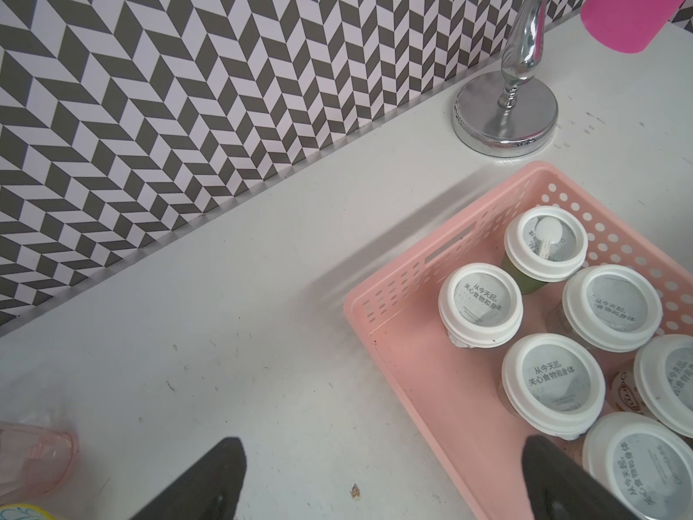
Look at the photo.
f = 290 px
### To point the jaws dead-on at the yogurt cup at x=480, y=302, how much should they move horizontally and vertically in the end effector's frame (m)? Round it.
0.11m right, 0.05m down

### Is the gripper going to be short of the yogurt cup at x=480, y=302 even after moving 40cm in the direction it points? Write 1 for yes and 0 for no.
0

